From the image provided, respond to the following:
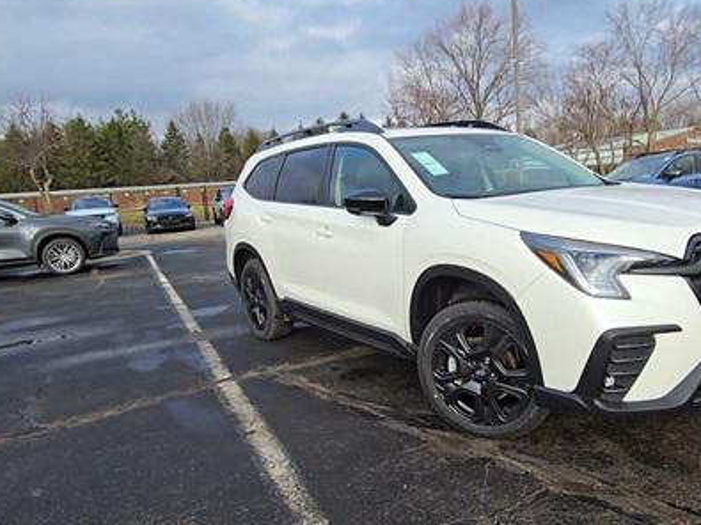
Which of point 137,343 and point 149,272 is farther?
point 149,272

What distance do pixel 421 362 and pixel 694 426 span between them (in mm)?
1566

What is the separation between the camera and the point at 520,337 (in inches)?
117

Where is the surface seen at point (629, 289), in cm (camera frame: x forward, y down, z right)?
(263, 12, 124)

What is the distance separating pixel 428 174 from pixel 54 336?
4.87m

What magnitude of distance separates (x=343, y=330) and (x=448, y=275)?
4.21 feet

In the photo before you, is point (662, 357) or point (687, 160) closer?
point (662, 357)

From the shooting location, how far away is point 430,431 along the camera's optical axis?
354cm

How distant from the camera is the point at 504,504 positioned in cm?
271

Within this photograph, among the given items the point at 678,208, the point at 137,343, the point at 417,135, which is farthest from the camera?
the point at 137,343

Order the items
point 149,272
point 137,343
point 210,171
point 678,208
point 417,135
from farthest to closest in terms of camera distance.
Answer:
point 210,171
point 149,272
point 137,343
point 417,135
point 678,208

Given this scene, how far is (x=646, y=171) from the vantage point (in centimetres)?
1301

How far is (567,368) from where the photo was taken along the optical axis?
2.76 metres

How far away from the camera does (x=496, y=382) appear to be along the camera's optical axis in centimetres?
321

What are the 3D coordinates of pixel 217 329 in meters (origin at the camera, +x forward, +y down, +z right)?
(6.55, 0.68, -1.33)

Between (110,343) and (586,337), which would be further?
(110,343)

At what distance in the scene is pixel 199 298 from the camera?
8.50 metres

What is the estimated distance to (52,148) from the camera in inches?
1775

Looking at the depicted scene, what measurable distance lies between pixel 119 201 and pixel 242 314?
4340cm

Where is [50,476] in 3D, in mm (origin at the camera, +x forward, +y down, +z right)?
(3496, 1126, -1556)

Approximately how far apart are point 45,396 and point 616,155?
167 ft

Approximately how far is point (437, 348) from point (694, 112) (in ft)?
190

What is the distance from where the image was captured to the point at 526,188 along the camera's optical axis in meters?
3.84
